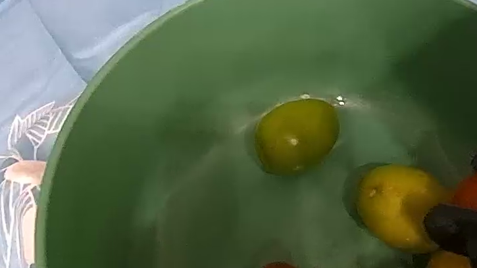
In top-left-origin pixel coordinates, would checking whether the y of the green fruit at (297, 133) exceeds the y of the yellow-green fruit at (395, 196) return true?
no
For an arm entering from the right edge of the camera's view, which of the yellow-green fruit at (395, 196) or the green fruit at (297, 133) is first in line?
the yellow-green fruit
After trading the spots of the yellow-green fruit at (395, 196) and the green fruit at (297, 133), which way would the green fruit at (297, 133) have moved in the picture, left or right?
right
